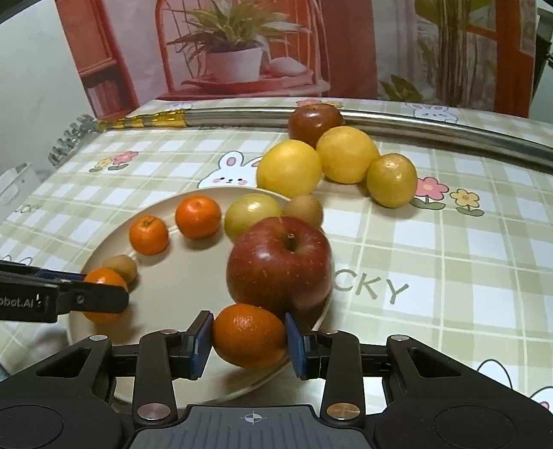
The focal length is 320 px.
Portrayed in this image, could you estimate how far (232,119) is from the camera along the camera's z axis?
1.472ft

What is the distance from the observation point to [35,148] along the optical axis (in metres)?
1.167

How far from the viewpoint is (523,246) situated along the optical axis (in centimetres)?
22.0

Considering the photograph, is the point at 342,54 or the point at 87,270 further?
the point at 342,54

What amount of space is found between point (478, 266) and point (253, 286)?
177 mm

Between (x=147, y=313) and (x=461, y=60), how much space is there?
2.405 ft

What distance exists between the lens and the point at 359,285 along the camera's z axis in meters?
0.223

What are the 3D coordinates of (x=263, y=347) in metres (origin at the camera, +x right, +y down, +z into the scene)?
(-0.005, 0.051, 0.127)

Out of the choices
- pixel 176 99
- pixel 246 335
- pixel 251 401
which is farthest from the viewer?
pixel 176 99

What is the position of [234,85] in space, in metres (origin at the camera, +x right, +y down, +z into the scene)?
(-0.099, -0.346, 0.747)

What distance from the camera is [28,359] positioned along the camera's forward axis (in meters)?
0.195

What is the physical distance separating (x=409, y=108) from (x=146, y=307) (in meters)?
0.454

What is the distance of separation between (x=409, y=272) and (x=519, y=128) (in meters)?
0.376

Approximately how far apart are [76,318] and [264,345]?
0.517 feet

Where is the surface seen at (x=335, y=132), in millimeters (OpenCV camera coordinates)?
(56, -85, 290)

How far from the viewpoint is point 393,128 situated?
1.195 feet

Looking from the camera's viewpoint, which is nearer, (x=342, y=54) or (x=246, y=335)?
(x=246, y=335)

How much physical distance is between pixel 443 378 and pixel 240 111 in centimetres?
43.8

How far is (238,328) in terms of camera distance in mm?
128

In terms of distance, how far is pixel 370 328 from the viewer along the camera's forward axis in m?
0.195

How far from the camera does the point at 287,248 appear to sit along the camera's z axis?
179 mm

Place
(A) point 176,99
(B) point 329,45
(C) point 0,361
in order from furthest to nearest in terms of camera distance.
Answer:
(A) point 176,99 > (B) point 329,45 > (C) point 0,361

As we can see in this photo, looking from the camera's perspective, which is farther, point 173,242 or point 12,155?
point 12,155
